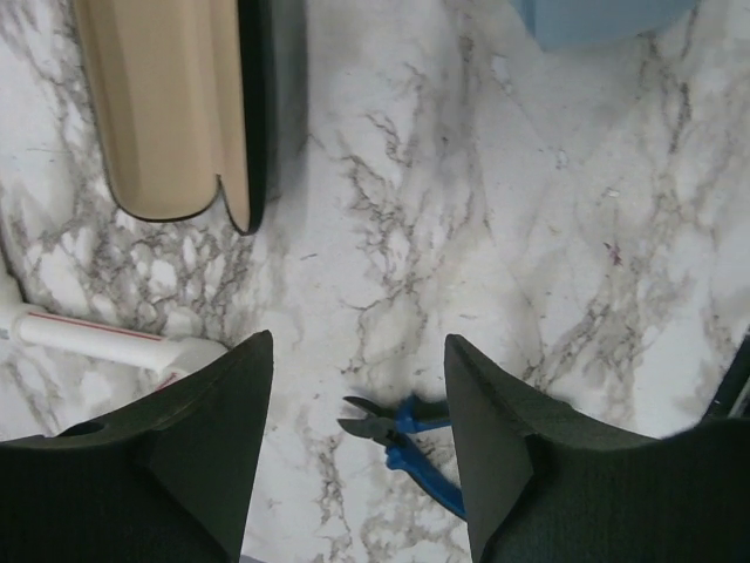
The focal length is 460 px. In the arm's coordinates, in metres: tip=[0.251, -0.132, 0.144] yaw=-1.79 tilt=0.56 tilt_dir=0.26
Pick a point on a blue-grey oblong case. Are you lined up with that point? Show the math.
Blue-grey oblong case: at (597, 19)
Where the gripper would land: (430, 238)
Error right in the image ≈ 0.072 m
Error up in the image ≈ 0.107 m
Image right, in the arm's axes = (cos(yaw), sin(yaw)) = (cos(-1.79), sin(-1.79)) = (-0.217, -0.976)
Image up, in the arm's axes = (-sin(yaw), cos(yaw)) = (0.976, -0.217)
Move = error right · image right + error up · image up = 0.072 · (-0.217, -0.976) + 0.107 · (0.976, -0.217) = (0.089, -0.093) m
Target = tip + move = (0.251, -0.132) + (0.089, -0.093) = (0.340, -0.225) m
Distance to move = √(0.089² + (-0.093)²) = 0.129 m
Lined up (within 0.02 m)? 0.129 ≥ 0.02, so no
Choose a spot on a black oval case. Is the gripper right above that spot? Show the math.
Black oval case: at (177, 106)
Where the gripper would land: (430, 238)
Error right in the image ≈ -0.146 m
Error up in the image ≈ 0.072 m
Image right, in the arm's axes = (cos(yaw), sin(yaw)) = (cos(-1.79), sin(-1.79)) = (-0.217, -0.976)
Image up, in the arm's axes = (-sin(yaw), cos(yaw)) = (0.976, -0.217)
Move = error right · image right + error up · image up = -0.146 · (-0.217, -0.976) + 0.072 · (0.976, -0.217) = (0.102, 0.127) m
Target = tip + move = (0.251, -0.132) + (0.102, 0.127) = (0.353, -0.005) m
Distance to move = √(0.102² + 0.127²) = 0.163 m
Lined up (within 0.02 m)? 0.163 ≥ 0.02, so no
